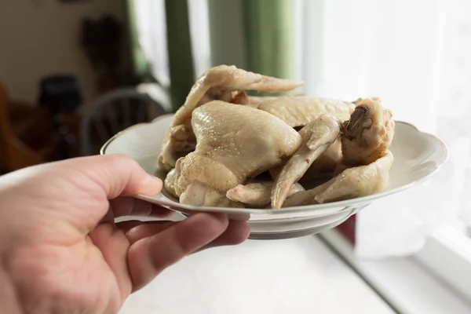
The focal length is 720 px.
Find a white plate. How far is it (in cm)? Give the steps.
Location: (297, 218)
Endpoints: (101, 152), (436, 171)
Apparent size = sqrt((436 - 101)^2 + (171 - 152)^2) = 336 px
Physical size: about 21.5 cm
Depth = focal length * physical size / apparent size = 720 * 21.5 / 336 = 46.1 cm
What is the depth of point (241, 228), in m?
0.457
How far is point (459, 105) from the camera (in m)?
0.606
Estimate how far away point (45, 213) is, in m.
0.461
